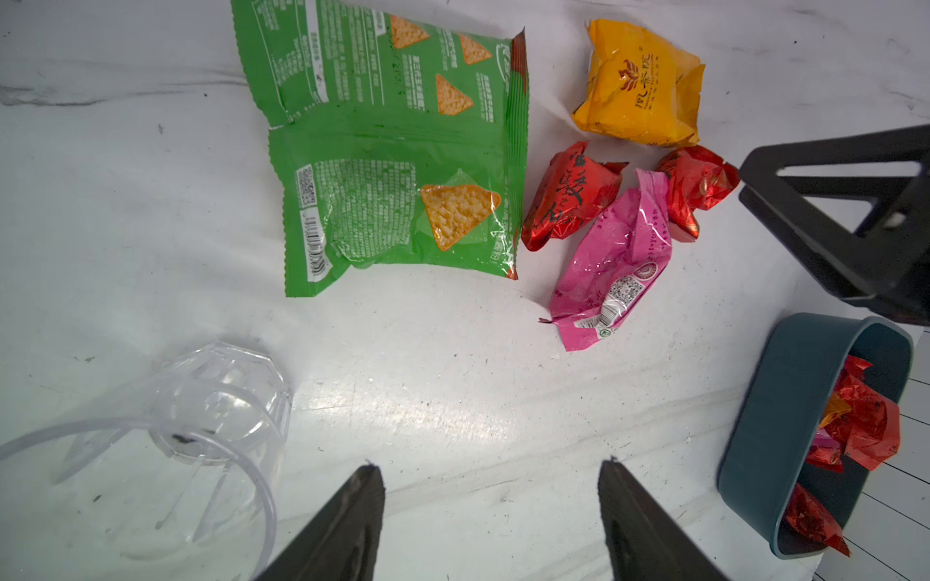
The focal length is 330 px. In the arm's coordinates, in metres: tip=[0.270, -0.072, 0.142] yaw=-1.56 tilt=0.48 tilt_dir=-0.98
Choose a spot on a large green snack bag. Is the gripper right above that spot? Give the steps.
Large green snack bag: pixel (392, 101)
Spot straight below the gripper: (396, 334)
Gap right in the image ~ -0.003 m
Gap up in the image ~ 0.115 m
Image right, in the arm's axes = (cos(yaw), sin(yaw)) = (cos(-1.56), sin(-1.56)) = (0.011, -1.000)
Image up, in the arm's axes = (-sin(yaw), cos(yaw)) = (1.000, 0.011)
Move = gap right * image right + gap up * image up = -0.003 * (0.011, -1.000) + 0.115 * (1.000, 0.011) = (0.115, 0.004) m
Goal = tip + move = (0.270, -0.072) + (0.115, 0.004) = (0.385, -0.068) m
Distance to move = sqrt(0.115**2 + 0.004**2) = 0.115 m
Lined up (within 0.02 m)? 0.115 >= 0.02, so no
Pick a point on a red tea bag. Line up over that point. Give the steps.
Red tea bag: pixel (579, 186)
Spot straight below the gripper: (396, 334)
Gap right in the image ~ 0.100 m
Gap up in the image ~ 0.083 m
Image right, in the arm's axes = (cos(yaw), sin(yaw)) = (cos(-1.56), sin(-1.56)) = (0.011, -1.000)
Image up, in the arm's axes = (-sin(yaw), cos(yaw)) = (1.000, 0.011)
Move = gap right * image right + gap up * image up = 0.100 * (0.011, -1.000) + 0.083 * (1.000, 0.011) = (0.084, -0.099) m
Goal = tip + move = (0.270, -0.072) + (0.084, -0.099) = (0.354, -0.171) m
Distance to move = sqrt(0.084**2 + (-0.099)**2) = 0.130 m
Lined up before the move (within 0.02 m)? 0.130 >= 0.02, so no
